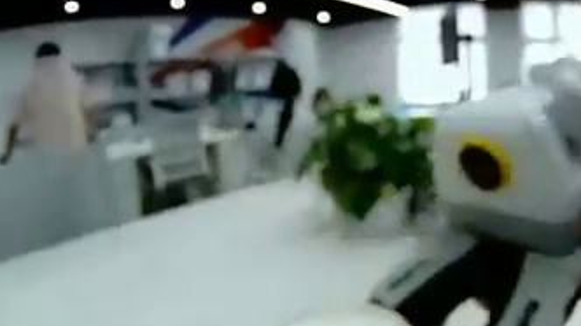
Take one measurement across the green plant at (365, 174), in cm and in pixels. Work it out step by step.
Physical size ≈ 27.9 cm
Edges: (351, 217), (389, 109)
Size in pixels = √((389 - 351)² + (217 - 109)²) = 114 px
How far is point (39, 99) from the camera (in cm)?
182.3
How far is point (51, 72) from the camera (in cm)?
187.8
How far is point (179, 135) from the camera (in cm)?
303.5
